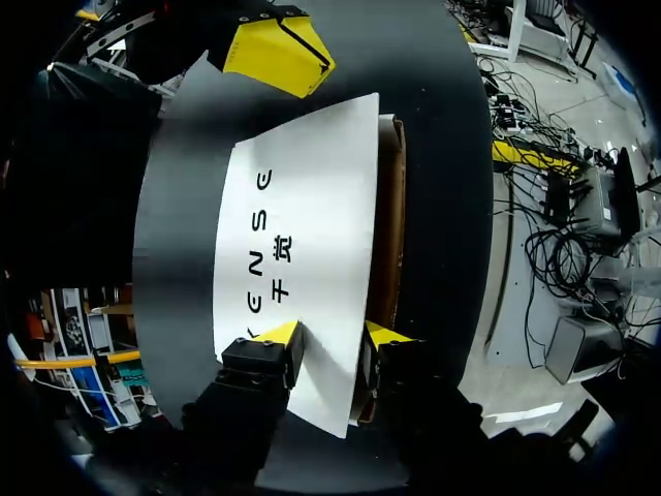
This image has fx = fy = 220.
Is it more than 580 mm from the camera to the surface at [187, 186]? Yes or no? No
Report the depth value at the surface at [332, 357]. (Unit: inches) 3.7
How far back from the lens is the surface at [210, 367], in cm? 22.3
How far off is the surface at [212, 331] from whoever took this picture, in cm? 21.9
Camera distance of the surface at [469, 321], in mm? 121
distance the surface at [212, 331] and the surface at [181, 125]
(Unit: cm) 39.4
